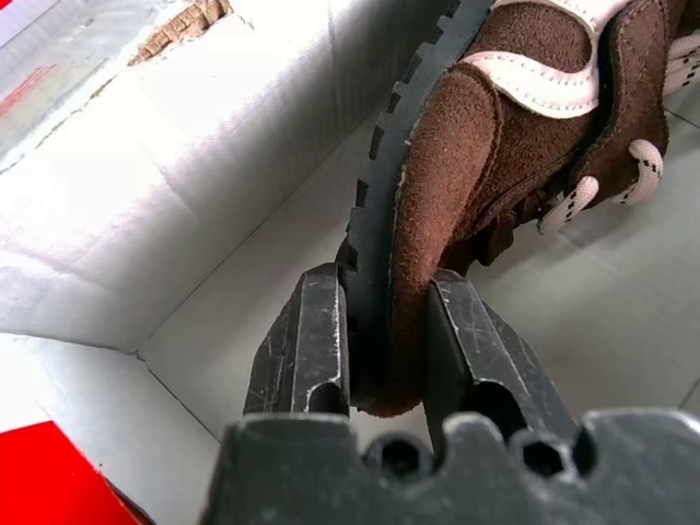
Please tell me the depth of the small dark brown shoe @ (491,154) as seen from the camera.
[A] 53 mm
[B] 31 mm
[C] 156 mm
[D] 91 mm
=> D
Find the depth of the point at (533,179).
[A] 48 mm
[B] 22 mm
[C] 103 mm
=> C
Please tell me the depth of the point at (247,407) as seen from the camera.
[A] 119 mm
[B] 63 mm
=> B
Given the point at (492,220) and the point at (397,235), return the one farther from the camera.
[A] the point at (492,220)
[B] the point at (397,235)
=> A
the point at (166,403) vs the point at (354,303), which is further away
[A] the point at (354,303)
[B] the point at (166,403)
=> B
